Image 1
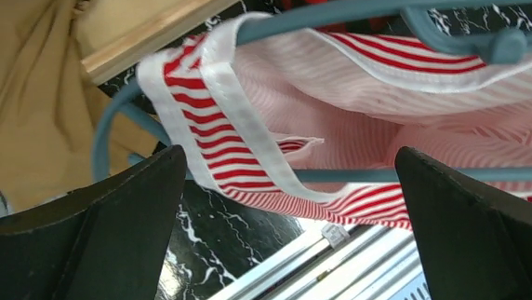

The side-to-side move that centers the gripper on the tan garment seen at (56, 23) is 0.269 metres to the left.
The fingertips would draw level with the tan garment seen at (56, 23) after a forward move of 0.247 metres.
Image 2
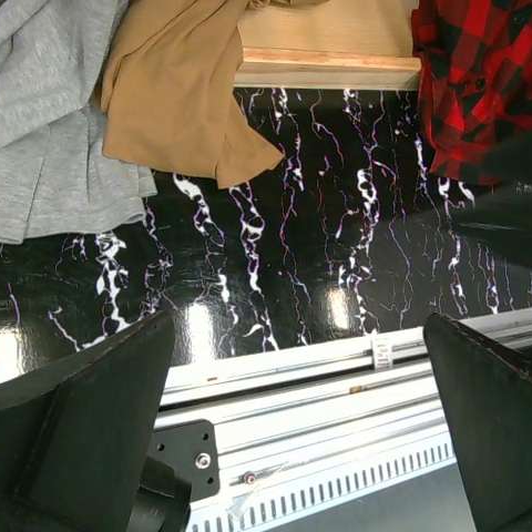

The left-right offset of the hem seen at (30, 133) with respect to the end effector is 0.241 metres to the left.
